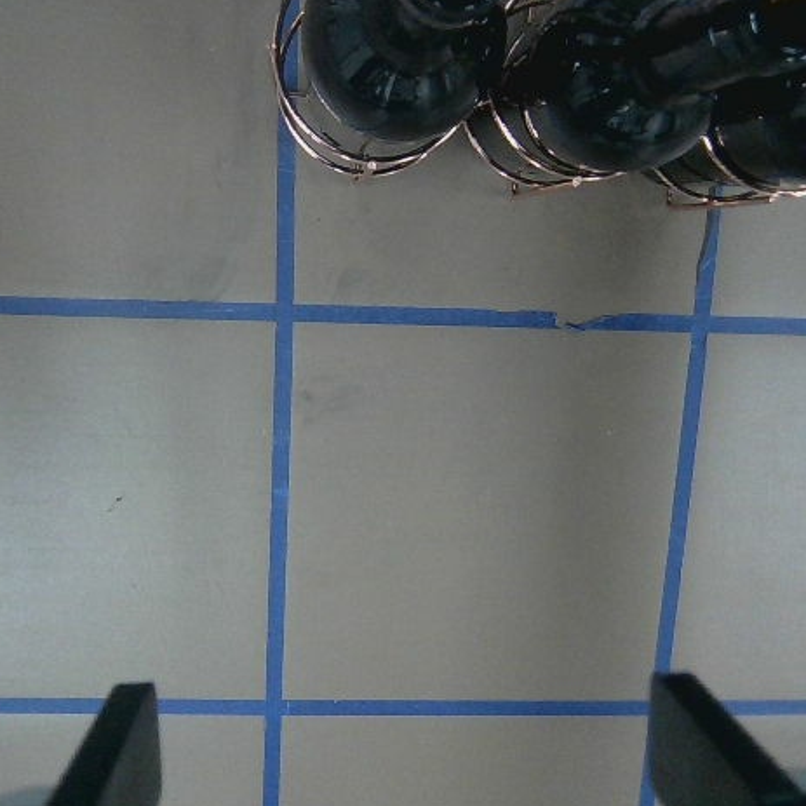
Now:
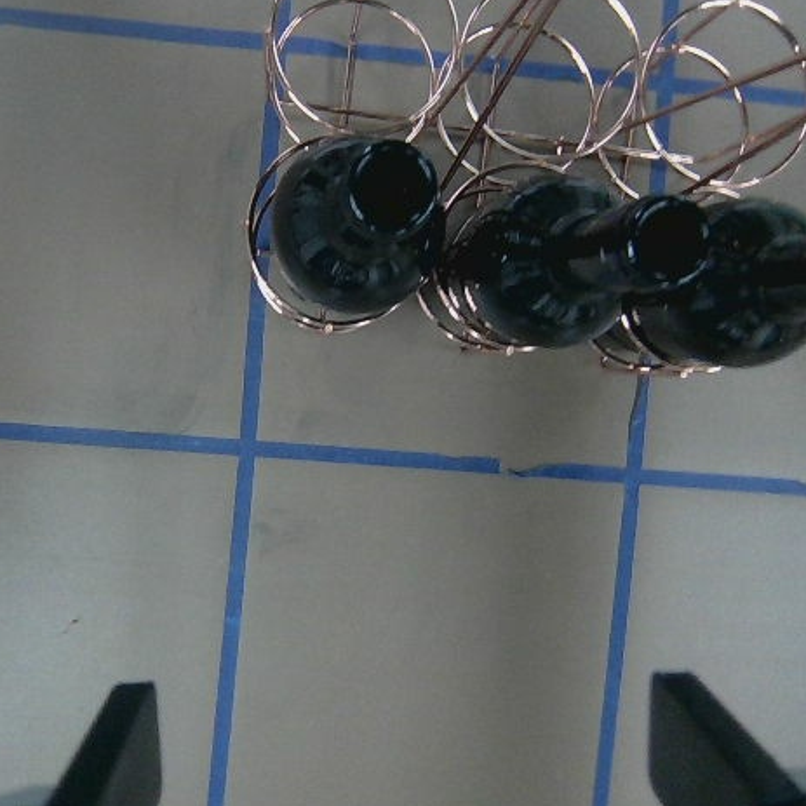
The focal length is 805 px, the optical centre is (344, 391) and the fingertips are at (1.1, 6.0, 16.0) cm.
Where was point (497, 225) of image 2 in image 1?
[565, 28]
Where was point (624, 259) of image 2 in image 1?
[743, 34]
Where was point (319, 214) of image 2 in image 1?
[362, 19]
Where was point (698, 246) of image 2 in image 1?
out of view
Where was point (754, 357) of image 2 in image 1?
out of view
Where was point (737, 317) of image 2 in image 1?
out of view
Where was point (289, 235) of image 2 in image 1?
[326, 53]
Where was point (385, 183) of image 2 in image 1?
out of view
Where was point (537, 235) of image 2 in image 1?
[615, 33]
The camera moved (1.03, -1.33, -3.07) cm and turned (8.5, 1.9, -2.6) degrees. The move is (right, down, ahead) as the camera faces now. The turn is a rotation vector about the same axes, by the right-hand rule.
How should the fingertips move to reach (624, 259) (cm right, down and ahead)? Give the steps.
Match in image 1: (743, 34)
Lens distortion: small
Corrected for the turn = (743, 34) rotated by (-8.5, -1.9, 2.6) degrees = (704, 190)
Parallax in x = 704 - 624 = 80 px
Pixels from centre = 704 - 344 = 360 px
Depth = (focal length * move right - pixels from centre * move ahead) / parallax = (805 * 1.03 - 360 * (-3.07)) / 80 = (829.15 - (-1105.2)) / 80 = 1934.35 / 80 = 24.2 cm
Right of the camera = (x - centre x) * depth / focal length = (624 - 344) * 24.2 / 805 = 8.4 cm
Down from the camera = (y - centre y) * depth / focal length = (259 - 391) * 24.2 / 805 = -4.0 cm
From the fingertips = (right, down, depth) - fingertips = (8.4, -4.0, 24.2) - (1.1, 6.0, 16.0) = (7.3, -10.0, 8.2) cm
Between the fingers? no
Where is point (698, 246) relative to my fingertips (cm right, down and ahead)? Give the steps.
Match in image 1: out of view, so can't triangulate
Depth by eye ≈ 23.6 cm
Right of the camera = (x - centre x) * depth / focal length = (698 - 344) * 23.6 / 805 = 10.4 cm
Down from the camera = (y - centre y) * depth / focal length = (246 - 391) * 23.6 / 805 = -4.3 cm
From the fingertips = (right, down, depth) - fingertips = (10.4, -4.3, 23.6) - (1.1, 6.0, 16.0) = (9.3, -10.3, 7.6) cm
Between the fingers? no
